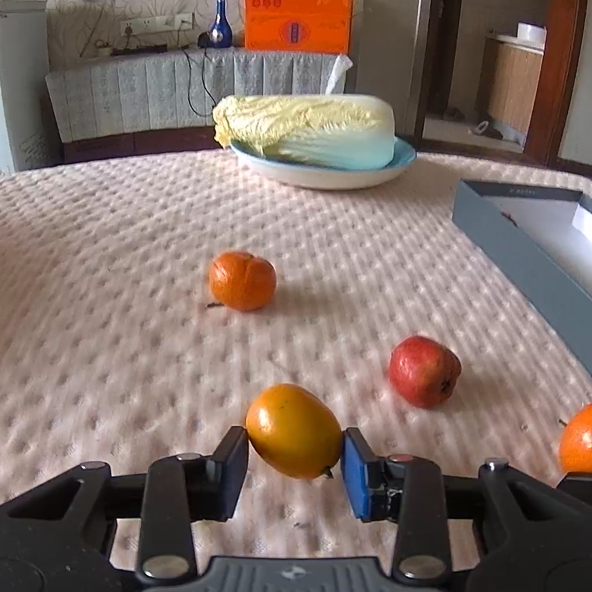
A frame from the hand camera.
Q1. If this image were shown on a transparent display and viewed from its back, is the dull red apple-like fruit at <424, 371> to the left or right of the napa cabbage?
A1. left

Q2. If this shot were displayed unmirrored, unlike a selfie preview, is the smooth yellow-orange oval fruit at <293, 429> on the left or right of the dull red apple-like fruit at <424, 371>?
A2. left

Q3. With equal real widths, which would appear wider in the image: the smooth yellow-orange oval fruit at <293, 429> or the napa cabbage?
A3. the smooth yellow-orange oval fruit

